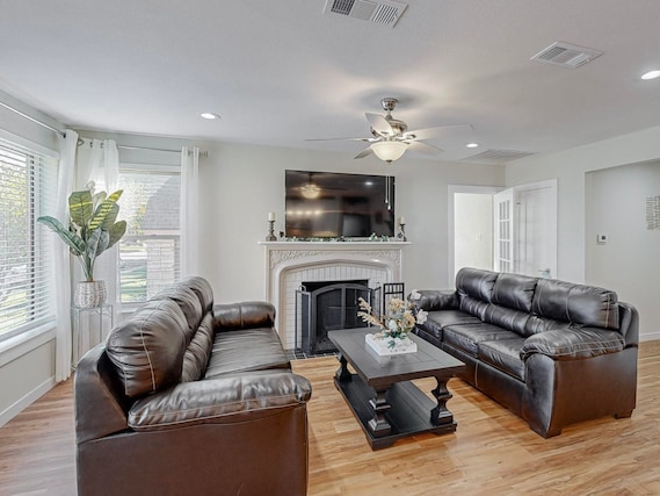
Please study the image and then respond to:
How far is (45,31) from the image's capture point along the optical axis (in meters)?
1.90

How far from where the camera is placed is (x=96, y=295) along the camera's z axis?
3298 millimetres

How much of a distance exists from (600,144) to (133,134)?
540 cm

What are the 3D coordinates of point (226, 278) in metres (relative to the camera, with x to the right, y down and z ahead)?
(-1.28, 0.37, 4.21)

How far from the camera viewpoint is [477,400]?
115 inches

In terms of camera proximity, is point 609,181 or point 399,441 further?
point 609,181

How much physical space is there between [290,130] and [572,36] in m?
2.51

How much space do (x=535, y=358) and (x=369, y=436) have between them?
4.20 feet

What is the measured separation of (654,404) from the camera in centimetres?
285

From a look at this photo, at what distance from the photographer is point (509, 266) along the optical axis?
5.08m

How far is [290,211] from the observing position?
4.36 meters

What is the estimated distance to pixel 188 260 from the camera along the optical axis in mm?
3857

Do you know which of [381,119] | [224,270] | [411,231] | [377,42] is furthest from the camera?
[411,231]

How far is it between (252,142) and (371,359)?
2958mm

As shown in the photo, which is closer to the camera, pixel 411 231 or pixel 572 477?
pixel 572 477

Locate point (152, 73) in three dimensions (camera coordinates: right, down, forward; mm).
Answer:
(-1249, -1223, 2393)

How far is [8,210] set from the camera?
279 cm

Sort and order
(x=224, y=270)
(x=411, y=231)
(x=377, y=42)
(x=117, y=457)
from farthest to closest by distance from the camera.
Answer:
(x=411, y=231) > (x=224, y=270) > (x=377, y=42) > (x=117, y=457)

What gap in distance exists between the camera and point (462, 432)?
244cm

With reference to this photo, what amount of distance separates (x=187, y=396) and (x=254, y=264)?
9.18 feet

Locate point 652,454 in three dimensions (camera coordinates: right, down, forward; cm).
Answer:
(205, 131, 220)

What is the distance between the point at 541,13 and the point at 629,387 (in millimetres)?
2624
